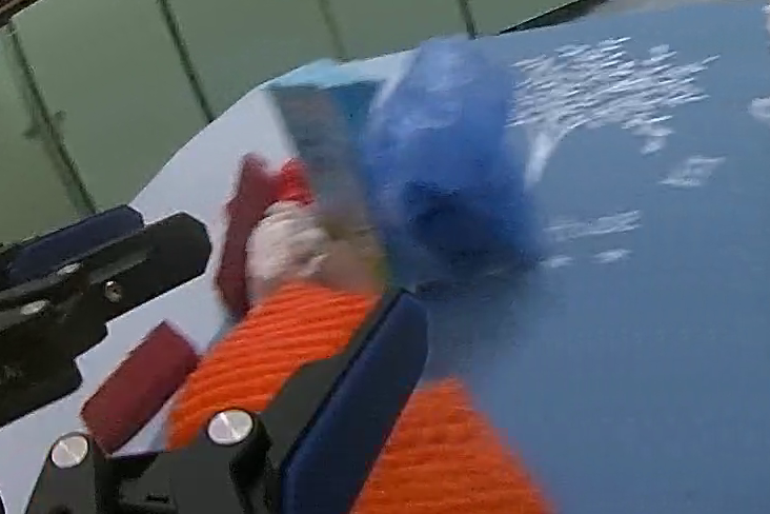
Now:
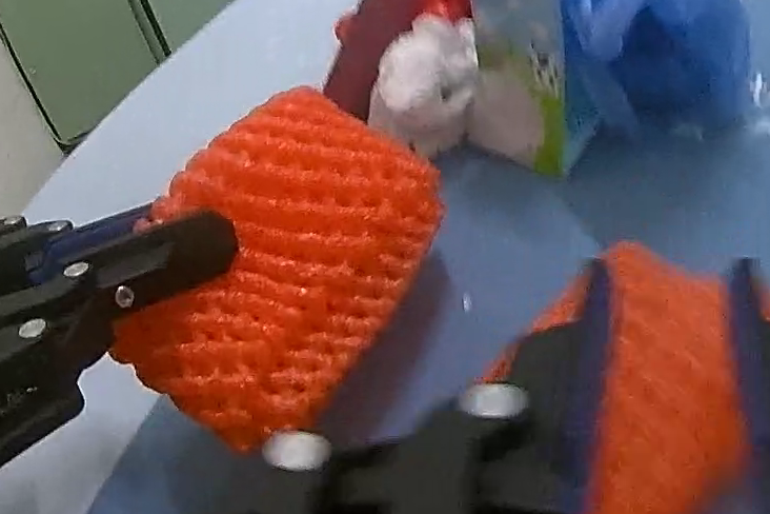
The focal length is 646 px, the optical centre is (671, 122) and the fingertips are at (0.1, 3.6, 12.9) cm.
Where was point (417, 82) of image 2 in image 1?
[275, 256]
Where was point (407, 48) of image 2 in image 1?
[265, 231]
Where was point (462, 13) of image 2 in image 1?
[307, 197]
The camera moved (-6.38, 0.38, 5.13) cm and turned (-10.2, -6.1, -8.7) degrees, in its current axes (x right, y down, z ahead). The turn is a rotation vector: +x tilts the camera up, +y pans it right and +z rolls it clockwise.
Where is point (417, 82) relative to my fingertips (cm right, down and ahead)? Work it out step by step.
Match in image 1: (275, 256)
Lens distortion: too large to triangulate
Depth ≈ 22.9 cm
Right of the camera ≈ -9.5 cm
Down from the camera ≈ -1.5 cm
From the fingertips = (right, down, depth) − fingertips = (-9.5, -1.5, 22.9) − (0.1, 3.6, 12.9) = (-9.6, -5.1, 10.0) cm
Between the fingers? no
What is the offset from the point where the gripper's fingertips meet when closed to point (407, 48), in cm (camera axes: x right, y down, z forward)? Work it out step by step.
Match in image 1: (265, 231)
Lens distortion: too large to triangulate
Depth ≈ 23.5 cm
Right of the camera ≈ -10.2 cm
Down from the camera ≈ -2.9 cm
From the fingertips = (right, down, depth) − fingertips = (-10.2, -2.9, 23.5) − (0.1, 3.6, 12.9) = (-10.3, -6.5, 10.6) cm
Between the fingers? no
